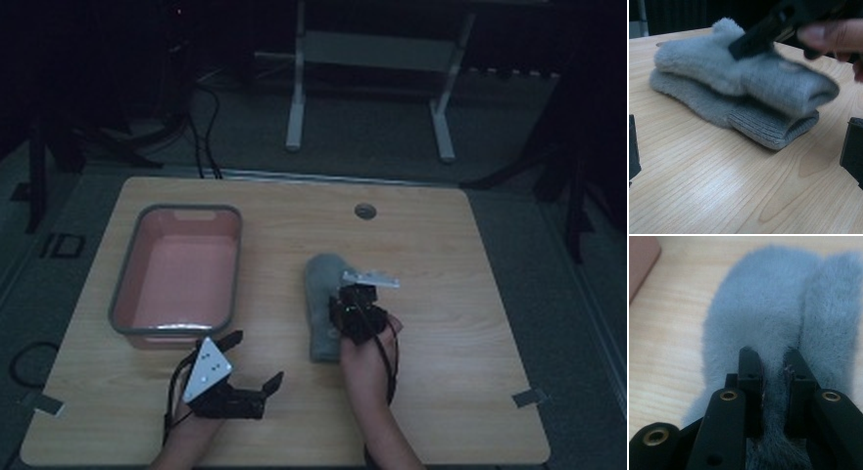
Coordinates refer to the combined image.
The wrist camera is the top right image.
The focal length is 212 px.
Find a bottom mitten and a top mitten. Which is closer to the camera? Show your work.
Bottom mitten: pixel (718, 104), depth ≈ 23.6 cm
Top mitten: pixel (757, 73), depth ≈ 19.6 cm
Depths: 19.6 < 23.6
Closer: top mitten
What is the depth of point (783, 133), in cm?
19.2
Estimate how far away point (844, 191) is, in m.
0.171
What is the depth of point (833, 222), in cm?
14.8
